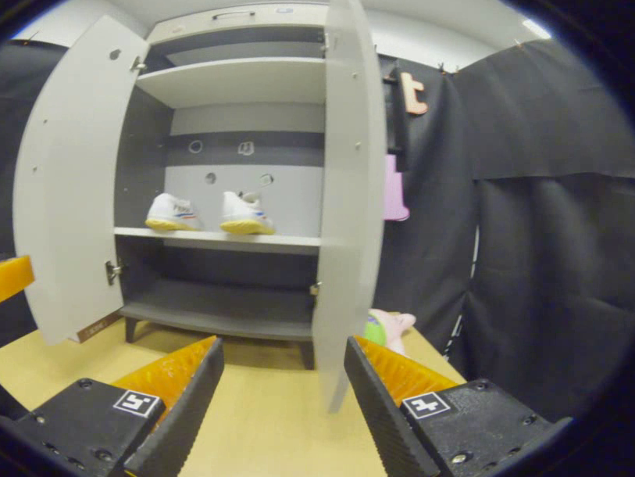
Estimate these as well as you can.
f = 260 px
<question>What depth does the camera see pixel (62,208) at?</question>
<answer>279 millimetres</answer>
<question>So how far away from us is pixel (249,437) in this picture?</question>
<answer>304 millimetres</answer>
<question>If I drew a straight line from pixel (299,371) to pixel (317,95), how long would it be?</question>
<answer>779 millimetres</answer>
<question>Is it the case that pixel (297,77) is closer to the camera than pixel (299,371)? (Y/N)</question>
<answer>Y</answer>
<question>Can you tell how far pixel (124,211) is from the camera?</question>
<answer>474 millimetres</answer>
